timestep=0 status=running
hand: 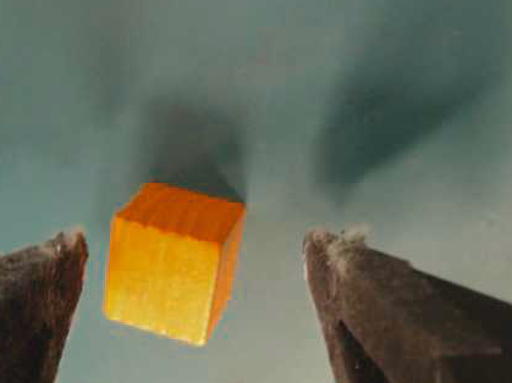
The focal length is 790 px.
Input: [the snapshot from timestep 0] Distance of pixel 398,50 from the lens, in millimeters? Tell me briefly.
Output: Depth: 160 mm.
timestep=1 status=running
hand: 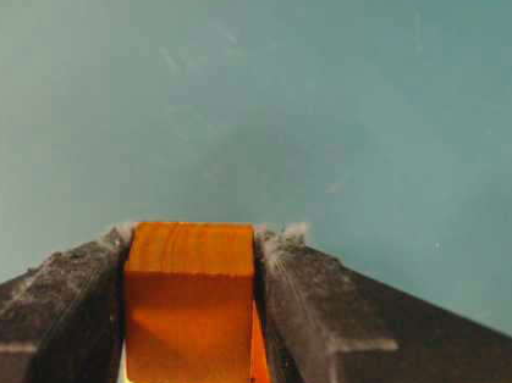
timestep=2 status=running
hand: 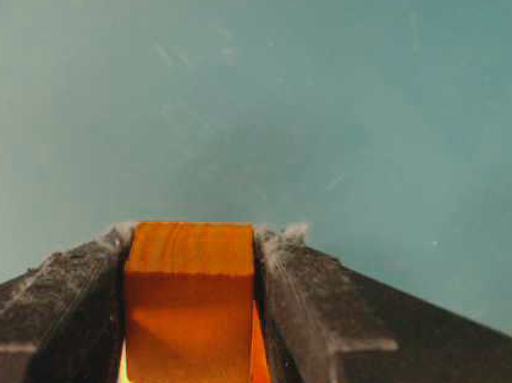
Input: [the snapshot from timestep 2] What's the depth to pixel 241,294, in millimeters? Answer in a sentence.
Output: It's roughly 131 mm from the lens.
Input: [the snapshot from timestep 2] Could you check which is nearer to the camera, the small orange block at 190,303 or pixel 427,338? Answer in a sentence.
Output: Pixel 427,338 sits closer.
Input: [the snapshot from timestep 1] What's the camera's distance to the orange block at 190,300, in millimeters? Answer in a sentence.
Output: That's 131 mm.
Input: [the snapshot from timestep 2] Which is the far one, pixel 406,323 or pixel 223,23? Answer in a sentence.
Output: Pixel 223,23 sits farther back.
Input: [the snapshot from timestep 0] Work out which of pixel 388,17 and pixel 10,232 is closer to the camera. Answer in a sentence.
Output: Pixel 388,17 is nearer.
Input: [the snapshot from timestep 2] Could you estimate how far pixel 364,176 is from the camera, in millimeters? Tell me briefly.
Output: Close to 287 mm.
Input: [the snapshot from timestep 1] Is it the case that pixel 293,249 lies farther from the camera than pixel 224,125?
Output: no
